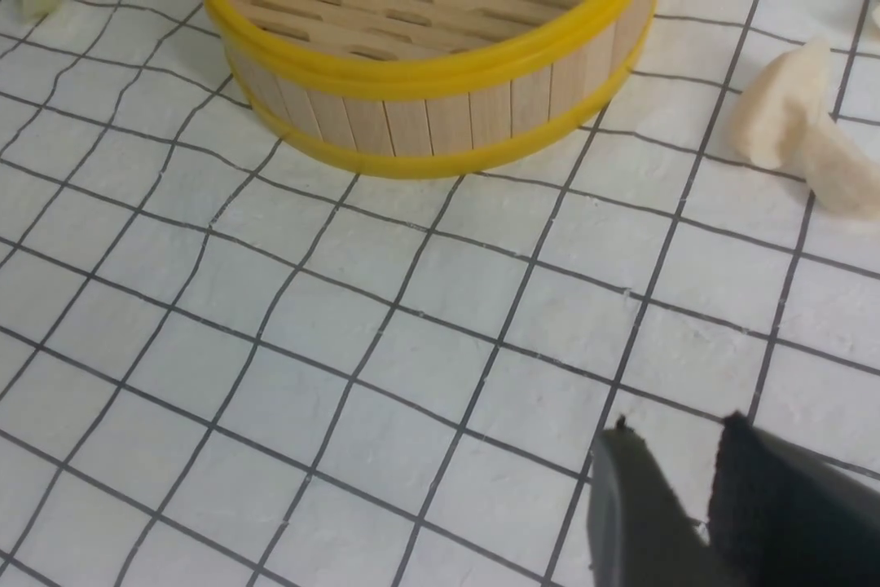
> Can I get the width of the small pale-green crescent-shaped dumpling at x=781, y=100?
around 2.8 centimeters
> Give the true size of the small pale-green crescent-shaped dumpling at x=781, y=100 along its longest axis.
around 5.8 centimeters
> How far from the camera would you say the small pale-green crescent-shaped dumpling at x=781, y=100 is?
around 31.6 centimeters
